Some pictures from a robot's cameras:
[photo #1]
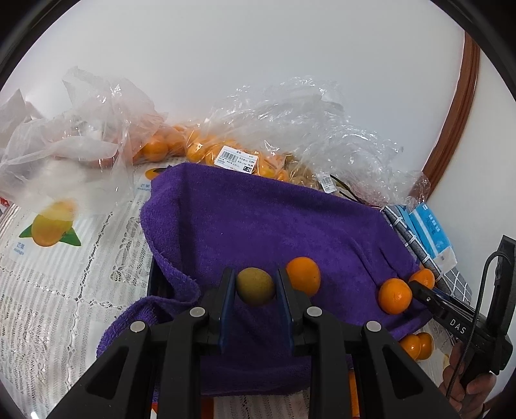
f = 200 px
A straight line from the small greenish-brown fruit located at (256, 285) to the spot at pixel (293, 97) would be 34.6 centimeters long.
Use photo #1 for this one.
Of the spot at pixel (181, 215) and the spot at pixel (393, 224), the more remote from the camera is the spot at pixel (393, 224).
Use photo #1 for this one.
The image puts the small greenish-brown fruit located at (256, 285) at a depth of 11.1 centimeters.
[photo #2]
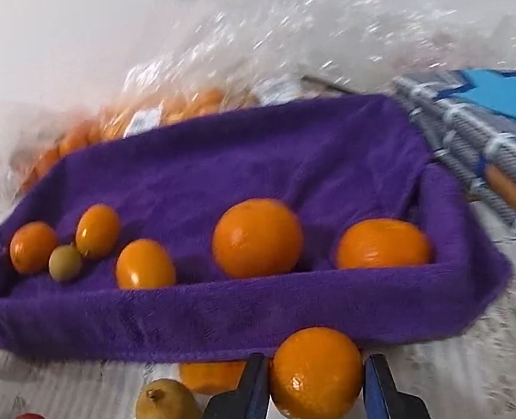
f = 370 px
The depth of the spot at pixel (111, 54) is 45.8 centimeters.
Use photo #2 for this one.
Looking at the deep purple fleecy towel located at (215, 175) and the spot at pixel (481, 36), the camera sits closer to the deep purple fleecy towel located at (215, 175).
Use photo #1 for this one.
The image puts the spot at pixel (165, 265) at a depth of 10.5 centimeters.
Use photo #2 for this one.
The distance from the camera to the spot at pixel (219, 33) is 40.8 centimeters.
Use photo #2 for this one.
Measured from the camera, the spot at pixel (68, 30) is 44.0 centimeters away.
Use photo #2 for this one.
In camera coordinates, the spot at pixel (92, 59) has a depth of 46.3 centimeters.
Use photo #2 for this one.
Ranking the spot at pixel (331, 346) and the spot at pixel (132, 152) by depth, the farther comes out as the spot at pixel (132, 152).
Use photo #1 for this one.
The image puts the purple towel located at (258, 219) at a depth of 22.7 centimeters.
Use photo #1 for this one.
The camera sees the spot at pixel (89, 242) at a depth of 13.0 centimeters.
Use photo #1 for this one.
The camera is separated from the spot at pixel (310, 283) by 14.9 centimeters.
